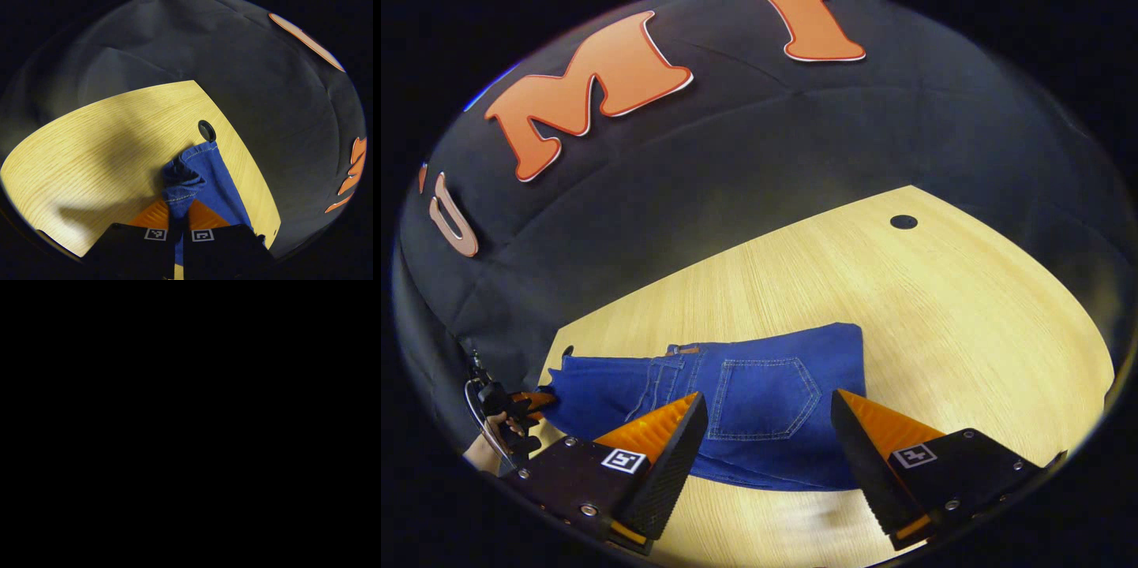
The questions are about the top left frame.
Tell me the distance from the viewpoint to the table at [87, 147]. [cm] 10.0 cm.
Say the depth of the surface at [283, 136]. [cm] 28.6 cm.
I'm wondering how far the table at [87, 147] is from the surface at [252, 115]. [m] 0.378 m.
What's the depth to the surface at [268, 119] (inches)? 11.5 in.
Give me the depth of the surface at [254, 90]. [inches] 10.6 in.
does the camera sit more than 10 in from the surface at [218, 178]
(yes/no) No.
